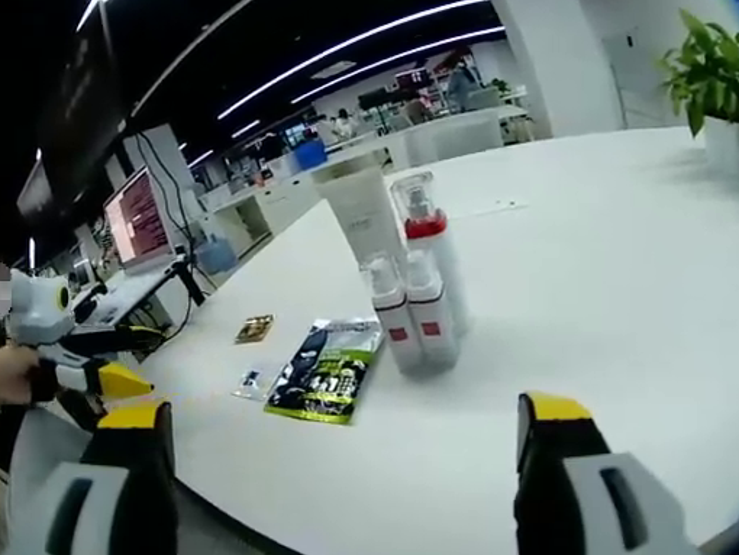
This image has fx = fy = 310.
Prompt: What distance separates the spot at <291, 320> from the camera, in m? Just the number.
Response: 0.460

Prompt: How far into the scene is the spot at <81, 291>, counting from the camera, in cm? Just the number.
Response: 102.7

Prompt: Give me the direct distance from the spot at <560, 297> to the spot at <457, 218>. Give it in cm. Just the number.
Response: 32.1

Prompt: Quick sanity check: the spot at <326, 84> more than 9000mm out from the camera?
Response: No

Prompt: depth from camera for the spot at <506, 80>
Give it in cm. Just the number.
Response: 431.7

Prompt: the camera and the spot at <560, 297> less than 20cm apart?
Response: No

